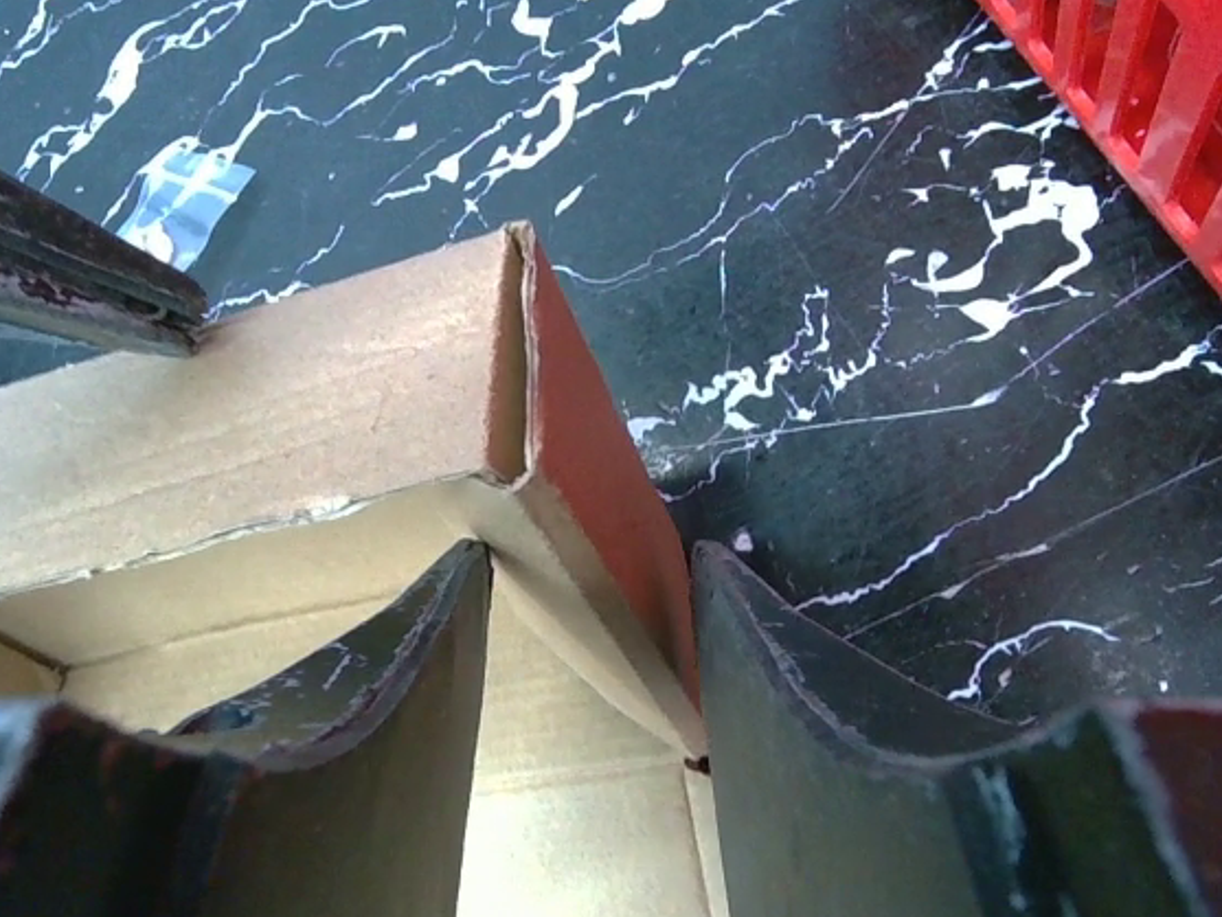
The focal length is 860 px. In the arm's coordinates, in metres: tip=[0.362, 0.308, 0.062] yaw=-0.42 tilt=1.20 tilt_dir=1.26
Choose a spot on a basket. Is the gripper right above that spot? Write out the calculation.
Basket: pixel (1157, 23)
Where the gripper would land: (593, 566)
Offset right in the picture ≈ 0.100 m
Offset up in the picture ≈ 0.083 m
Picture right, in the arm's axes = (cos(yaw), sin(yaw)) = (cos(-0.42), sin(-0.42)) = (0.913, -0.408)
Picture up, in the arm's axes = (-sin(yaw), cos(yaw)) = (0.408, 0.913)
Move = offset right × picture right + offset up × picture up = 0.100 × (0.913, -0.408) + 0.083 × (0.408, 0.913) = (0.125, 0.035) m
New position = tip + move = (0.362, 0.308) + (0.125, 0.035) = (0.487, 0.343) m
Distance to move = √(0.125² + 0.035²) = 0.130 m
Lined up (within 0.02 m)? 0.130 ≥ 0.02, so no
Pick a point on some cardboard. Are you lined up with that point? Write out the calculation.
Cardboard: pixel (139, 531)
Where the gripper would land: (593, 566)
Offset right in the picture ≈ -0.053 m
Offset up in the picture ≈ -0.001 m
Picture right, in the arm's axes = (cos(yaw), sin(yaw)) = (cos(-0.42), sin(-0.42)) = (0.913, -0.408)
Picture up, in the arm's axes = (-sin(yaw), cos(yaw)) = (0.408, 0.913)
Move = offset right × picture right + offset up × picture up = -0.053 × (0.913, -0.408) + (-0.001) × (0.408, 0.913) = (-0.049, 0.021) m
New position = tip + move = (0.362, 0.308) + (-0.049, 0.021) = (0.313, 0.329) m
Distance to move = √((-0.049)² + 0.021²) = 0.053 m
Lined up (within 0.02 m)? 0.053 ≥ 0.02, so no
